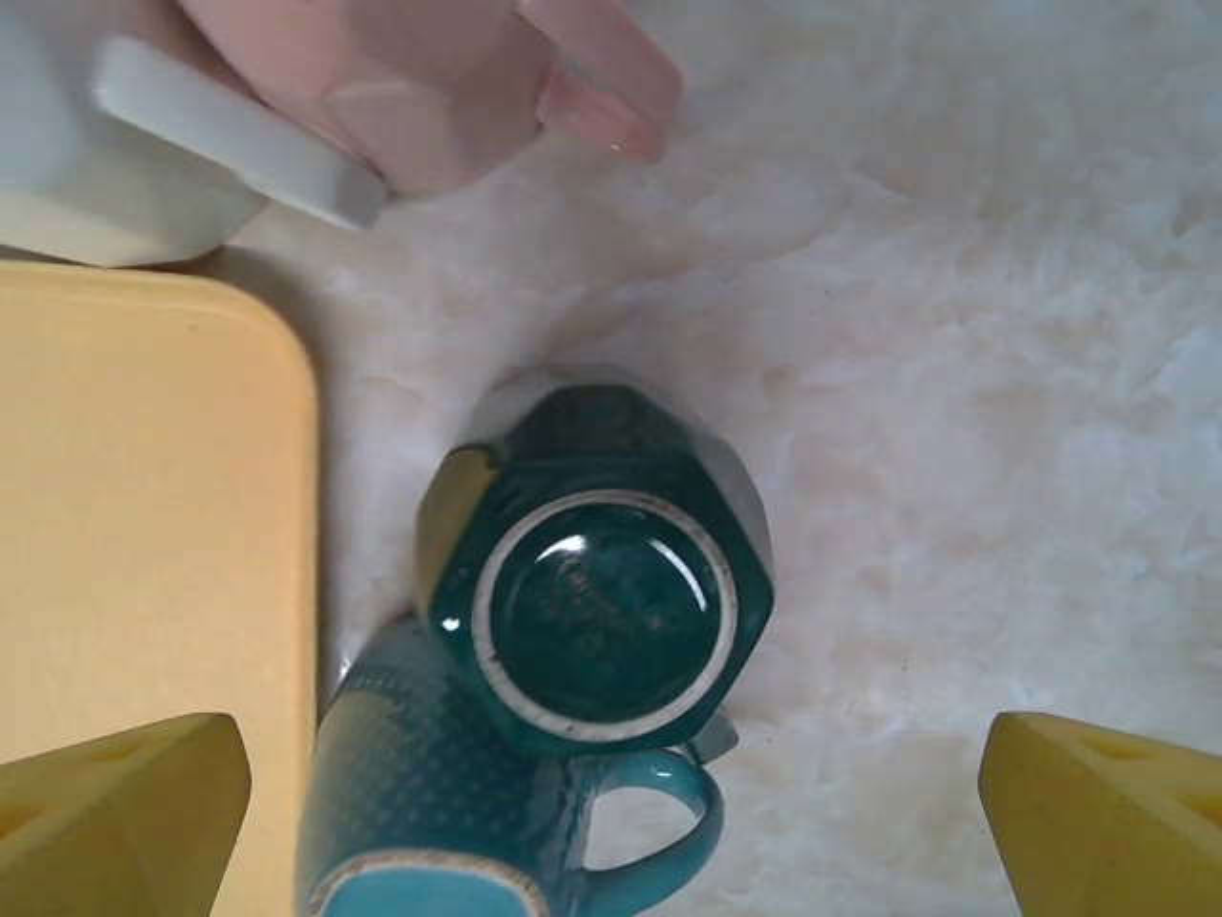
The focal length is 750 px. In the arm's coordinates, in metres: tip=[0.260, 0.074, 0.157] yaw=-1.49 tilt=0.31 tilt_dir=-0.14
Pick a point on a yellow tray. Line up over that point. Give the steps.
Yellow tray: pixel (159, 405)
Spot straight below the gripper: (597, 635)
Error right in the picture ≈ -0.124 m
Error up in the picture ≈ 0.035 m
Picture right, in the arm's axes = (cos(yaw), sin(yaw)) = (cos(-1.49), sin(-1.49)) = (0.081, -0.997)
Picture up, in the arm's axes = (-sin(yaw), cos(yaw)) = (0.997, 0.081)
Move = error right × picture right + error up × picture up = -0.124 × (0.081, -0.997) + 0.035 × (0.997, 0.081) = (0.025, 0.126) m
New position = tip + move = (0.260, 0.074) + (0.025, 0.126) = (0.285, 0.200) m
Distance to move = √(0.025² + 0.126²) = 0.128 m
Lined up before the move (within 0.02 m)? 0.128 ≥ 0.02, so no
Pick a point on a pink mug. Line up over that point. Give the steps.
Pink mug: pixel (434, 90)
Spot straight below the gripper: (597, 635)
Error right in the picture ≈ -0.030 m
Error up in the picture ≈ 0.102 m
Picture right, in the arm's axes = (cos(yaw), sin(yaw)) = (cos(-1.49), sin(-1.49)) = (0.081, -0.997)
Picture up, in the arm's axes = (-sin(yaw), cos(yaw)) = (0.997, 0.081)
Move = error right × picture right + error up × picture up = -0.030 × (0.081, -0.997) + 0.102 × (0.997, 0.081) = (0.099, 0.038) m
New position = tip + move = (0.260, 0.074) + (0.099, 0.038) = (0.359, 0.112) m
Distance to move = √(0.099² + 0.038²) = 0.106 m
Lined up before the move (within 0.02 m)? 0.106 ≥ 0.02, so no
